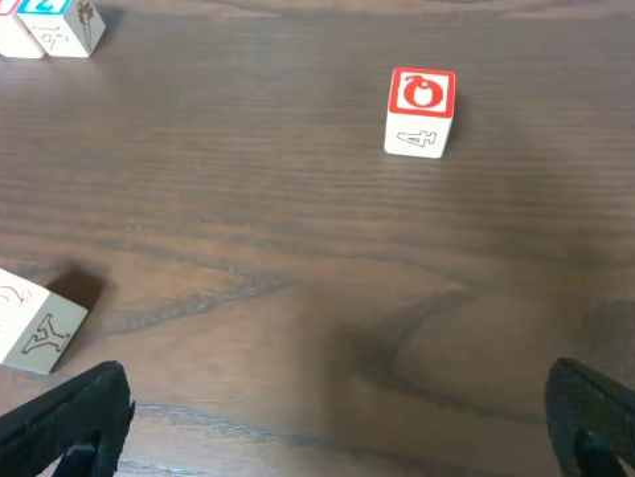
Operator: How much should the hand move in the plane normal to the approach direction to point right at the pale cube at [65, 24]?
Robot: left 15.7 centimeters, then up 8.1 centimeters
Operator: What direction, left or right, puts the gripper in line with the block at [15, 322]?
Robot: left
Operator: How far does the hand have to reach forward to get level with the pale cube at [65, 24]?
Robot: 20.6 centimeters
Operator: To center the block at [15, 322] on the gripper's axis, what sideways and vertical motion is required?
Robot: left 12.1 centimeters, then down 2.6 centimeters
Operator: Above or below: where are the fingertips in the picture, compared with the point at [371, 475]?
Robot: above
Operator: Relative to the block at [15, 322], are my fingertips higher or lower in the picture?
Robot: lower
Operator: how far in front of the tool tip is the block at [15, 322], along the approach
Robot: 6.2 centimeters
